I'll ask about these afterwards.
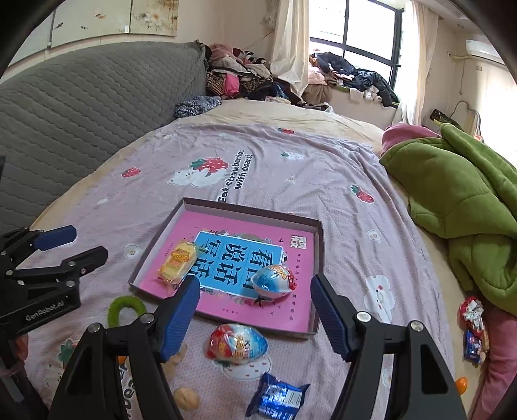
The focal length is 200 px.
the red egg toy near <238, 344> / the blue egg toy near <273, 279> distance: 99 mm
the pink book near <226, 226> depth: 399 mm
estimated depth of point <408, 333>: 61 mm
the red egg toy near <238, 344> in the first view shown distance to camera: 201 mm
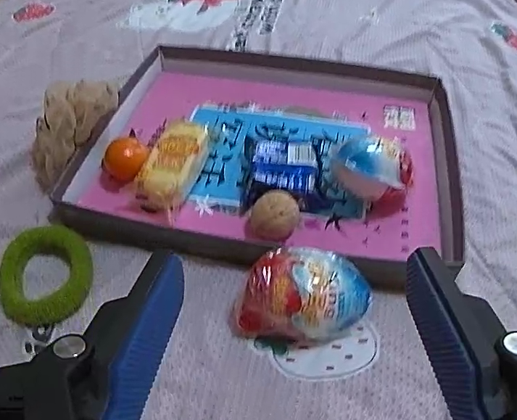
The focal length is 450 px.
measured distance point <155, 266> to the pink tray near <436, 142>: 329 mm
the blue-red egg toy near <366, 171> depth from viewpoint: 300 mm
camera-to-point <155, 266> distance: 112 mm
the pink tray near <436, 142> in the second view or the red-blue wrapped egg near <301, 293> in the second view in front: The red-blue wrapped egg
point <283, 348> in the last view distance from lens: 262 mm
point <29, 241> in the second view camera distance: 298 mm
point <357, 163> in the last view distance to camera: 301 mm
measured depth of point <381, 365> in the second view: 254 mm
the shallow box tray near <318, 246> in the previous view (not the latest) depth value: 356 mm
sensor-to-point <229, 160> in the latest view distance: 375 mm
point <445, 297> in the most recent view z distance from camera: 92 mm
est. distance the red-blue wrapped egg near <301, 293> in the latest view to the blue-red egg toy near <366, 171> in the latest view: 106 mm
